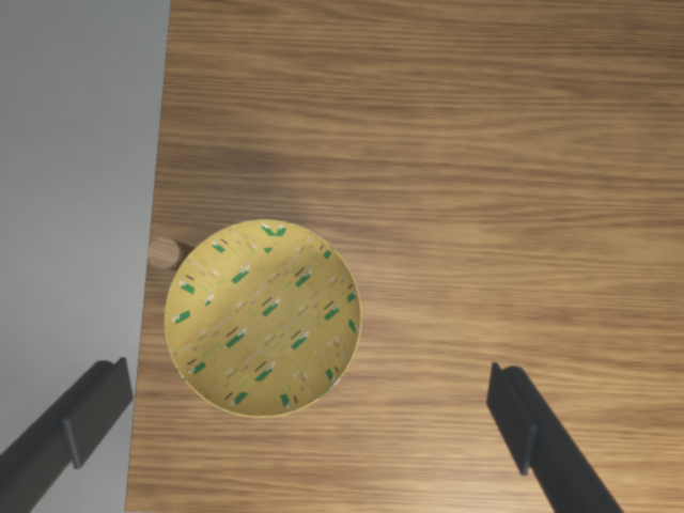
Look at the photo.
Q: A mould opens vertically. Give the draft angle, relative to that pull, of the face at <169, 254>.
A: 90°
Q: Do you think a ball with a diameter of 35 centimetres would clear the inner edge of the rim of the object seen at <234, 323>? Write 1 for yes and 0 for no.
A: 0
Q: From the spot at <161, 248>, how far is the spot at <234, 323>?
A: 13 centimetres
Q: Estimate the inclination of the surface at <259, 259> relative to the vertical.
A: 47°
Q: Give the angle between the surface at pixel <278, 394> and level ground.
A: 61°
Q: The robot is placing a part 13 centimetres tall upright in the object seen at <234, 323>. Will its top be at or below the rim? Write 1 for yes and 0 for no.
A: 0
